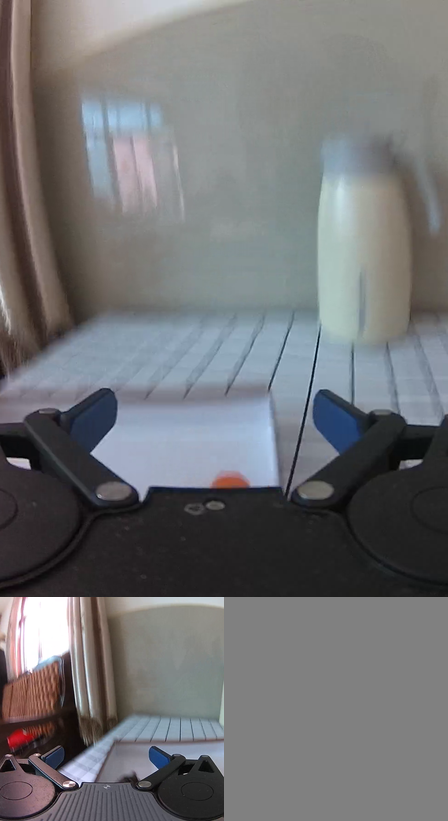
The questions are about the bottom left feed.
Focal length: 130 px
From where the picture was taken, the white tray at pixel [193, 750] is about 0.255 metres away.
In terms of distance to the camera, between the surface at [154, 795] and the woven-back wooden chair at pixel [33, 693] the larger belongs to the woven-back wooden chair at pixel [33, 693].
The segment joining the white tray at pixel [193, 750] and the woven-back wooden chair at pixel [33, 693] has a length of 0.996 metres.
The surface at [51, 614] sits 0.941 metres from the camera.
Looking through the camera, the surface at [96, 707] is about 0.598 metres away.
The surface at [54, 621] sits 0.935 metres from the camera.
